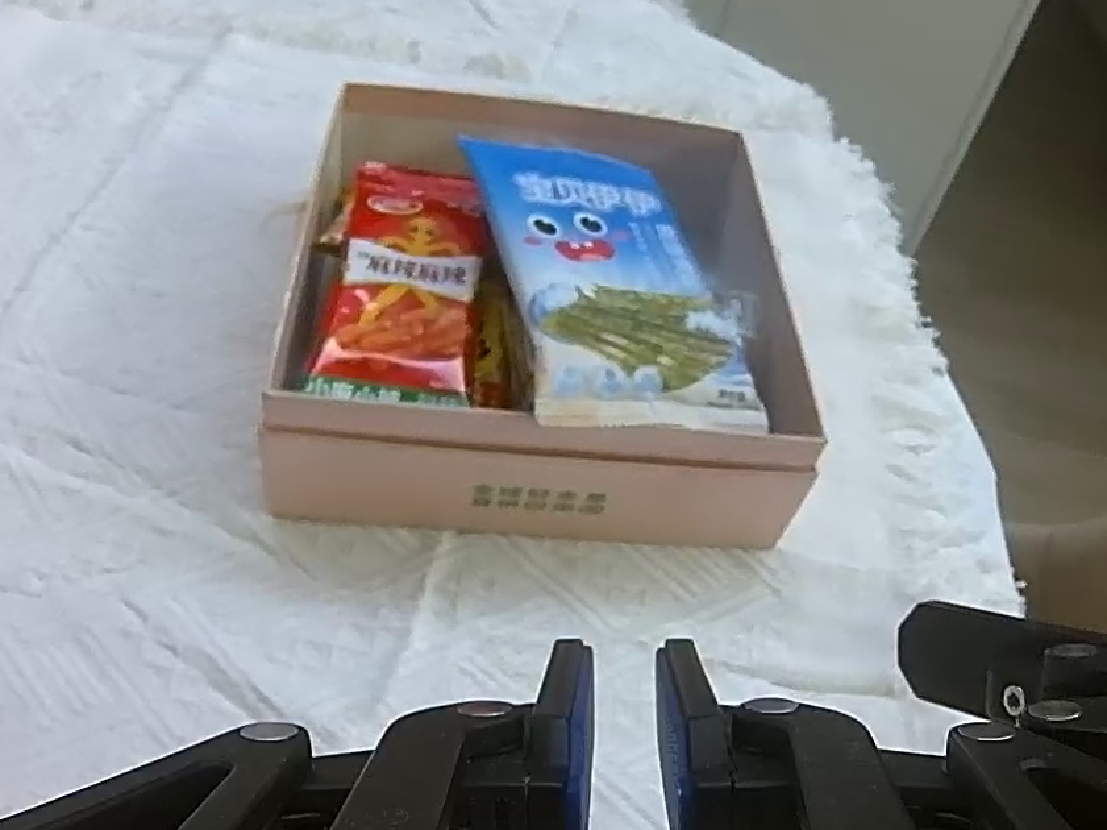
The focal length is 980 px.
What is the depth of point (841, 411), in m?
0.440
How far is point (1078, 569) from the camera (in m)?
0.694
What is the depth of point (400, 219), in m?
0.382
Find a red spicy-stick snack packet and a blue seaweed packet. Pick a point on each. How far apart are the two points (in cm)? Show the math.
Red spicy-stick snack packet: at (399, 324), depth: about 35.0 cm
Blue seaweed packet: at (632, 336), depth: about 33.6 cm
Difference across the image: about 8.5 cm
Depth difference = 35.0 - 33.6 = 1.4 cm
Total distance = sqrt(difference across the image^2 + depth difference^2) = sqrt(8.5^2 + 1.4^2) = 8.6 cm
